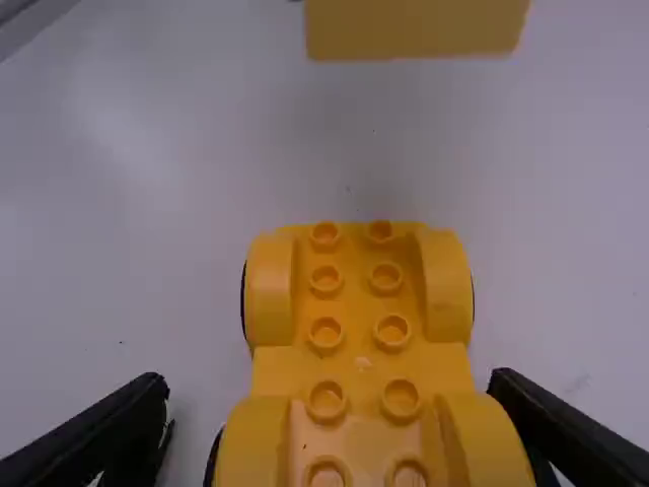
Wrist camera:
Prompt: I'm trying to figure out if the point at (x=267, y=374) or the point at (x=465, y=89) is closer to the camera. Which? Answer in a sentence.
Response: It's the point at (x=267, y=374).

Prompt: Now find how far the point at (x=271, y=119) is from the point at (x=318, y=293). Answer in a sentence.
Response: It's about 12.9 centimeters.

Prompt: Is it the case that the point at (x=318, y=293) is closer to the camera than the point at (x=111, y=44)? Write 1 for yes and 0 for no.
Response: 1

Prompt: How much further from the lens than the point at (x=268, y=455) is the point at (x=33, y=394)? Tell me briefly.
Response: 4.1 centimeters behind.

Prompt: Taking 10 centimeters as the threshold, is the point at (x=271, y=119) beyond it from the camera? Write 1 for yes and 0 for no.
Response: 1

Prompt: how far between the point at (x=465, y=89) and the point at (x=268, y=455)
Tell me briefly.
Response: approx 21.0 centimeters

